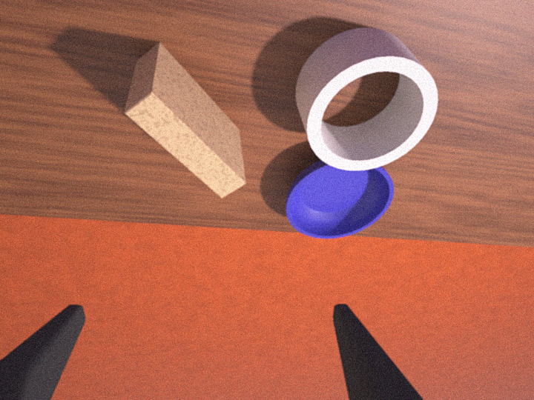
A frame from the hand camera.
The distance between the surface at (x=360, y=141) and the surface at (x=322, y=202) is 9cm.
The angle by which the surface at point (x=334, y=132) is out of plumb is 0 deg.
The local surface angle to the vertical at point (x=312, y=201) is 90 deg.
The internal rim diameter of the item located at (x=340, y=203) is 10cm.
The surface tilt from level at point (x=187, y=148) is 0 deg.
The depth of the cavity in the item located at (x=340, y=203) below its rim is 2cm.
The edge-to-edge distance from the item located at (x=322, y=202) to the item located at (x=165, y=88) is 6cm.
